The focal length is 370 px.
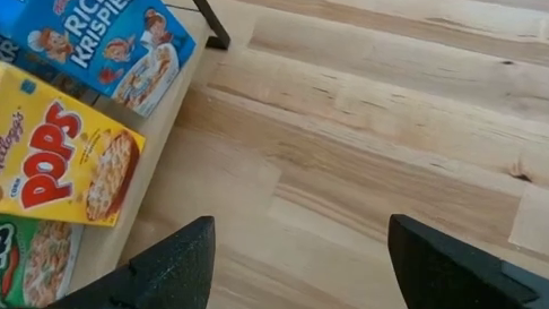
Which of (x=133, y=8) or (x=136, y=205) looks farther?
(x=136, y=205)

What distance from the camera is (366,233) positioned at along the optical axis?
0.274 metres

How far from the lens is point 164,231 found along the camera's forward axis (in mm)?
311

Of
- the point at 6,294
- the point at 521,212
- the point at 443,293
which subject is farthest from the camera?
the point at 521,212

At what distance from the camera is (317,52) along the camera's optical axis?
32.3 centimetres

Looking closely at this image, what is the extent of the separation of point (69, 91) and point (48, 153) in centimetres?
4.6

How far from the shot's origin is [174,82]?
0.292 metres

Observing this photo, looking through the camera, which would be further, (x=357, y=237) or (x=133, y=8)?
(x=357, y=237)

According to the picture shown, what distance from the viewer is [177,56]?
0.281 meters

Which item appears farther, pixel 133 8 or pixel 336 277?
pixel 336 277

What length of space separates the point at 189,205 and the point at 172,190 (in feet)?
0.070

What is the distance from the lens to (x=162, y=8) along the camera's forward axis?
0.809ft

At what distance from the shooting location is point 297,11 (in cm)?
33.8

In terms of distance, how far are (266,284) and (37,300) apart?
0.158 meters

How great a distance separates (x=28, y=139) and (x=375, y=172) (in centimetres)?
22.9

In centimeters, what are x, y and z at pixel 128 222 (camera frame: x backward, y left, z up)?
(-27.6, 11.1, -5.2)

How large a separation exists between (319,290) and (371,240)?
54 mm

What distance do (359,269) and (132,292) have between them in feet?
0.764

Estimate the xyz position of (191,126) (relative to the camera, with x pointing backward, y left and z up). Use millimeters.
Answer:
(-331, 75, 25)

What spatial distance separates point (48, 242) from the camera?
0.243m

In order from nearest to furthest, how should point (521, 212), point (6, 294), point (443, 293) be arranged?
1. point (443, 293)
2. point (6, 294)
3. point (521, 212)

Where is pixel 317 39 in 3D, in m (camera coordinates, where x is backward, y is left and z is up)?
(-0.326, -0.038, 0.101)

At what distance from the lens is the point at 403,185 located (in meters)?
0.277
